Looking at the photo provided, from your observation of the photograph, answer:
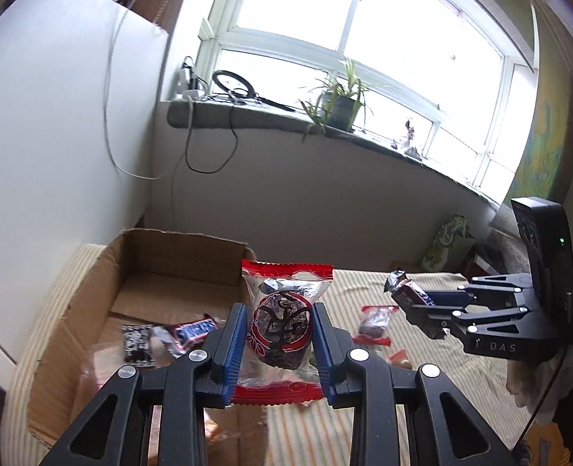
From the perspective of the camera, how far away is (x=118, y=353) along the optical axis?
0.140 metres

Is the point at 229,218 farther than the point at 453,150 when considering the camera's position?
No

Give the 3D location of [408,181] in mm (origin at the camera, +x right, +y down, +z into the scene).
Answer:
(428, -185, 755)

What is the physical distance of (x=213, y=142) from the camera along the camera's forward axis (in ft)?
1.956

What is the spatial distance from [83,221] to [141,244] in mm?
158

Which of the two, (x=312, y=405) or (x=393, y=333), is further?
(x=393, y=333)

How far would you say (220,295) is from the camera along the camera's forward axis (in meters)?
0.275

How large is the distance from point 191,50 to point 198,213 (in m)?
0.592

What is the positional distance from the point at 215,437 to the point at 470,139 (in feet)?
7.372

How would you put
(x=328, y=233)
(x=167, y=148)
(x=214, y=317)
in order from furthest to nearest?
(x=328, y=233) > (x=167, y=148) > (x=214, y=317)

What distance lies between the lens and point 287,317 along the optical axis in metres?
0.101

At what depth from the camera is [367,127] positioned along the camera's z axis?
1.364 m

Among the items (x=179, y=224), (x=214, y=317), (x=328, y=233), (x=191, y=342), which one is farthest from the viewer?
(x=328, y=233)

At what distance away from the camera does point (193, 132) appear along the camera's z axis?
57.0 centimetres

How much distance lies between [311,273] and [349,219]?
703 millimetres

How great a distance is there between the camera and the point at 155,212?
0.657 m

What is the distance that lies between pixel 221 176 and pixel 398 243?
2.299 ft

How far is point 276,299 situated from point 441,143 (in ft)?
6.389

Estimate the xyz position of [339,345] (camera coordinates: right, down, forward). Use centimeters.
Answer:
(2.0, 4.1, 8.0)

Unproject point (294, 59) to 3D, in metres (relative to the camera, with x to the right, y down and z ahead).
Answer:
(0.054, -0.960, 1.083)

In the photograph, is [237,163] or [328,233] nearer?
[237,163]

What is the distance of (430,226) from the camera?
878 mm

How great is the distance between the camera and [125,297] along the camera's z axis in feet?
0.741
